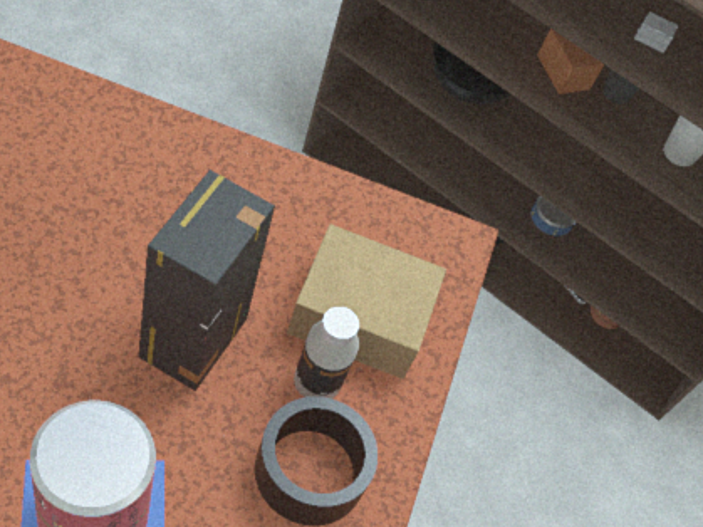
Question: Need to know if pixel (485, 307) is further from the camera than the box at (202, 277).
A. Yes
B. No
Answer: A. Yes

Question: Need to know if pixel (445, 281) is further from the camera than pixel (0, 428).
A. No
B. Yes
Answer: B. Yes

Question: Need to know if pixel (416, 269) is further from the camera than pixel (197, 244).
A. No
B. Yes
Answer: B. Yes

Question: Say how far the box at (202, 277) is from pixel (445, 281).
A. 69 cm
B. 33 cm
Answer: B. 33 cm

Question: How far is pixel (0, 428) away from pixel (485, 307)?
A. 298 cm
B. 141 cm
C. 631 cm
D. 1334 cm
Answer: B. 141 cm

